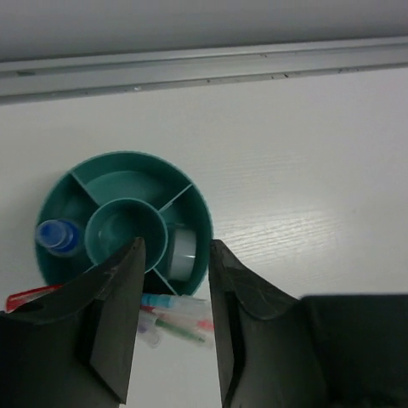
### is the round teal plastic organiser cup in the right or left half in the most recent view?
left

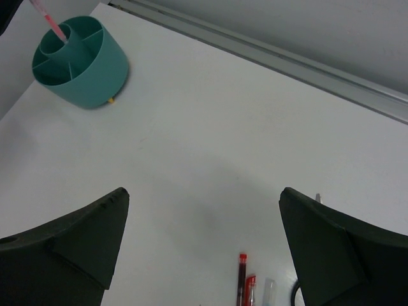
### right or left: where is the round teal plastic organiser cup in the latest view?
left

